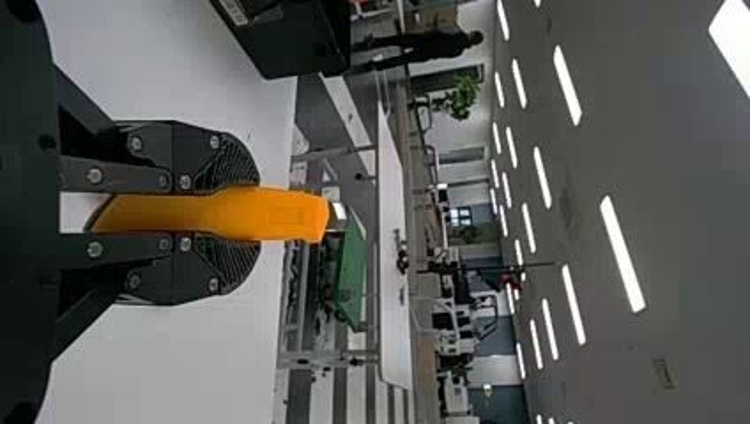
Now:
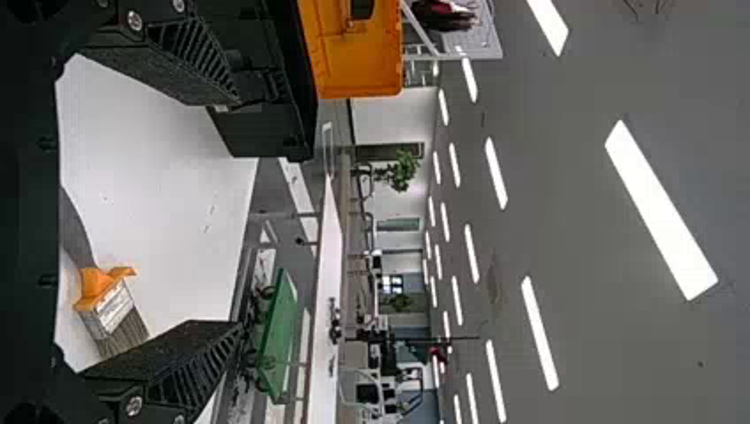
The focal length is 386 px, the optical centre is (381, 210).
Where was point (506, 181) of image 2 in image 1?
[579, 92]
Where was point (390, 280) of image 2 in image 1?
[457, 212]
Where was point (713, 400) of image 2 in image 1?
out of view
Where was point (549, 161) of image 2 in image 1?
[632, 62]
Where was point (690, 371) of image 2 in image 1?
out of view
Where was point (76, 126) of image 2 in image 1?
[67, 38]
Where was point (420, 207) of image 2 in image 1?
[484, 135]
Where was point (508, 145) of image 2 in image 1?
[581, 50]
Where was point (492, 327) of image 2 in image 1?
[568, 251]
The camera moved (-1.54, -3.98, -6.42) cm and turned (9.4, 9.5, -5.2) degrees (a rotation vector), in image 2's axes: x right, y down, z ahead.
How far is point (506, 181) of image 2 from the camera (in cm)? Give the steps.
Same point in image 1: (579, 92)
Lens distortion: small
With the camera's turn undone = (579, 92) rotated by (-9.4, -9.5, 5.2) degrees = (505, 178)
Shift in y = 178 - 181 = -3 px, too small to triangulate
Depth ≈ 549.6 cm
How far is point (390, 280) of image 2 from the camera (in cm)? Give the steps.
Same point in image 1: (457, 212)
Lens distortion: small
With the camera's turn undone = (457, 212) rotated by (-9.4, -9.5, 5.2) degrees = (389, 279)
Shift in x = 389 - 390 = -1 px, too small to triangulate
Depth ≈ 986.9 cm
